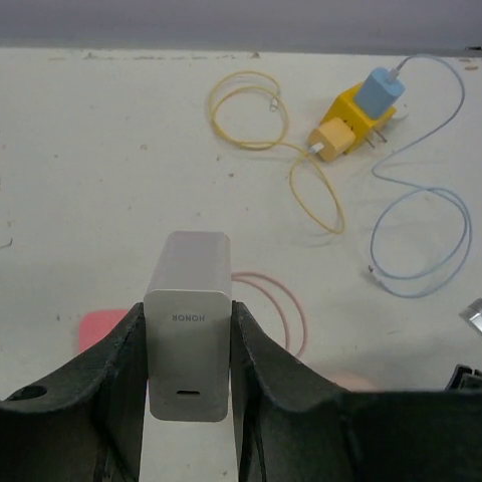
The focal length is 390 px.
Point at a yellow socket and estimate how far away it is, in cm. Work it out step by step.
Pixel: (349, 108)
Endpoints: (339, 97), (371, 131)
Apparent size = sqrt((371 - 339)^2 + (131 - 97)^2) = 47 px
Actual size: about 5.9 cm
Distance = focal length * actual size / apparent size = 390 * 5.9 / 47 = 49.0 cm
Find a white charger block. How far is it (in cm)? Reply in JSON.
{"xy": [186, 311], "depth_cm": 12.4}
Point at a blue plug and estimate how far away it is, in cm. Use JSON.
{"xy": [380, 90], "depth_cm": 45.1}
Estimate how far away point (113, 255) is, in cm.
39.8
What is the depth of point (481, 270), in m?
0.494
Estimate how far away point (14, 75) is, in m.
0.461
